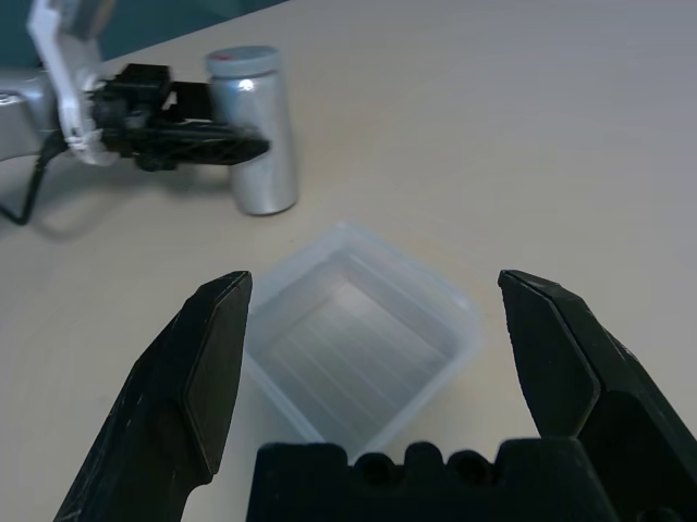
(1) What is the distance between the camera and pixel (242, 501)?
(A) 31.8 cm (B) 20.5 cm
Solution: (B)
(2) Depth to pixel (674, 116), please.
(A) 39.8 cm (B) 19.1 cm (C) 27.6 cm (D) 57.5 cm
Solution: (A)
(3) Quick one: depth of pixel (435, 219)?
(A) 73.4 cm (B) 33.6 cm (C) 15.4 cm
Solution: (B)
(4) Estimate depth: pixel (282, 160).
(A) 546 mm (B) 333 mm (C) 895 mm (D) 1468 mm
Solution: (B)
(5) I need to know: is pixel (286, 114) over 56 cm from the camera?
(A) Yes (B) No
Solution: (B)
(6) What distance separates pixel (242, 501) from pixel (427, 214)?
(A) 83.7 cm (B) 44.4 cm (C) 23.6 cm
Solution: (C)
